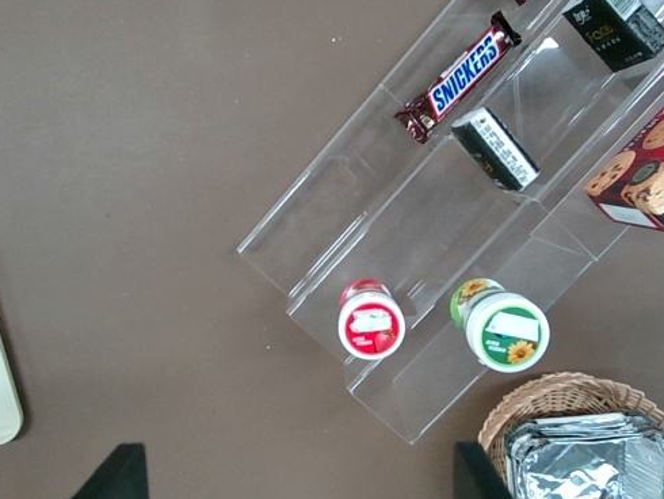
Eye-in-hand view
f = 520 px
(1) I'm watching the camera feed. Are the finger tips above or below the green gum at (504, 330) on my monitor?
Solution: Below.
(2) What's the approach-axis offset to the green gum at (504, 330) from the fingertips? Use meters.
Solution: 0.209 meters.
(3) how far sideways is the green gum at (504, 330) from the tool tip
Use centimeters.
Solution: Right: 12.6 centimeters.
